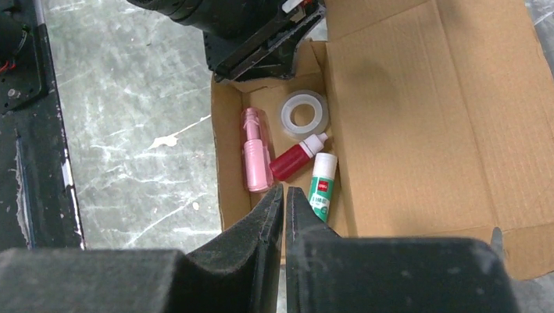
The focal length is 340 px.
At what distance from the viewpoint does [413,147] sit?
229 mm

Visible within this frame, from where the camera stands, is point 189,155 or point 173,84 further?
point 173,84

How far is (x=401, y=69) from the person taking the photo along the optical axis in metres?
0.245

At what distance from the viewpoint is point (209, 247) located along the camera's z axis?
8.4 centimetres

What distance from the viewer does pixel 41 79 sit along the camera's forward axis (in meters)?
0.448

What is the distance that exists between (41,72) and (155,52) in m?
0.166

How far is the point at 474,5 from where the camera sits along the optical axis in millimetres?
221

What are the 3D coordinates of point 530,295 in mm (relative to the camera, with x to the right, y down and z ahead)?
(191, 105, 242)

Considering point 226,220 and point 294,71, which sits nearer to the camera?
point 226,220

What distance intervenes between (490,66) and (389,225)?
12.3 cm

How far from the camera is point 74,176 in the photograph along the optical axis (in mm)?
404

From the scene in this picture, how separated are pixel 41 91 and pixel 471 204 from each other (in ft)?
1.624

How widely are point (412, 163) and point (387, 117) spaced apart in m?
0.040

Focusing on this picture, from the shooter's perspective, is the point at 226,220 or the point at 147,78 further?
the point at 147,78

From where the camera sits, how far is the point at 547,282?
24.0 centimetres

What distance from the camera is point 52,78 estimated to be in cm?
45.4

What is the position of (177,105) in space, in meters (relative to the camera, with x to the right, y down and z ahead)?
(-0.109, -0.056, 0.383)

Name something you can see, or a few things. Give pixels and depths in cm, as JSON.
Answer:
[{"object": "shallow tray", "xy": [230, 154], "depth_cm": 31.2}, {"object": "pink tube", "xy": [254, 151], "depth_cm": 31.9}]
